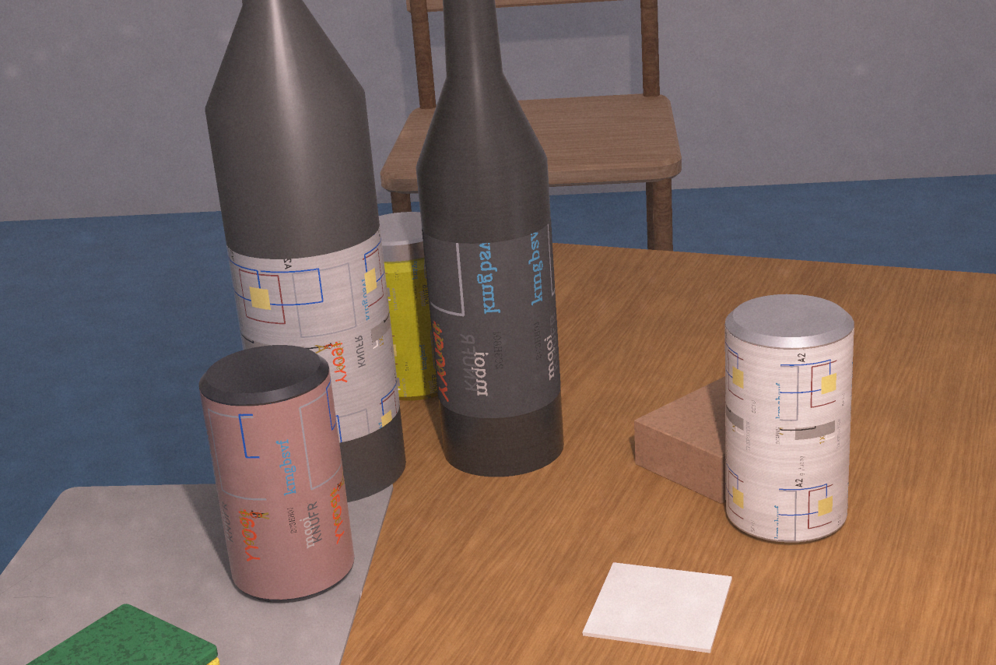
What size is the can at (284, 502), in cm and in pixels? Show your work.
Real size ≈ 13.3 cm
Edges: (258, 346), (301, 600)
Size in pixels = √((301 − 258)² + (600 − 346)²) = 258 px
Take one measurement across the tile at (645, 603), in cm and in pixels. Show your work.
Real size ≈ 6.3 cm
Edges: (597, 597), (722, 614)
Size in pixels = √((722 − 597)² + (614 − 597)²) = 126 px
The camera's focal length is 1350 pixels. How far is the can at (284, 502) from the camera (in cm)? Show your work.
Depth = focal length × real size / size in pixels = 1350 × 13.3 / 258 = 69.6 cm
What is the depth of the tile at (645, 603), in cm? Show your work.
Depth = focal length × real size / size in pixels = 1350 × 6.3 / 126 = 67.5 cm
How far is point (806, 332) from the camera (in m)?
0.68
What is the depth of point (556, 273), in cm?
112.5
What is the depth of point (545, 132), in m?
2.10
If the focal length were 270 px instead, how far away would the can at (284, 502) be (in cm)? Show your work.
Depth = focal length × real size / size in pixels = 270 × 13.3 / 258 = 13.9 cm
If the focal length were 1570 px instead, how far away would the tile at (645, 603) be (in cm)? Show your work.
Depth = focal length × real size / size in pixels = 1570 × 6.3 / 126 = 78.5 cm
